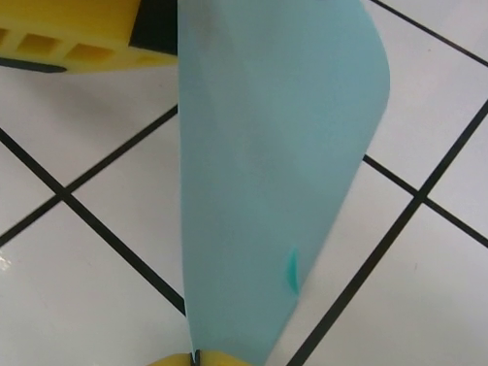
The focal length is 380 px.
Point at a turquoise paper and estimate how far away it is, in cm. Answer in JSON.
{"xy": [283, 77], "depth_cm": 16.9}
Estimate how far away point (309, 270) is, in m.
0.14
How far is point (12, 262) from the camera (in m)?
0.13
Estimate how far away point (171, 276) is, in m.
0.13
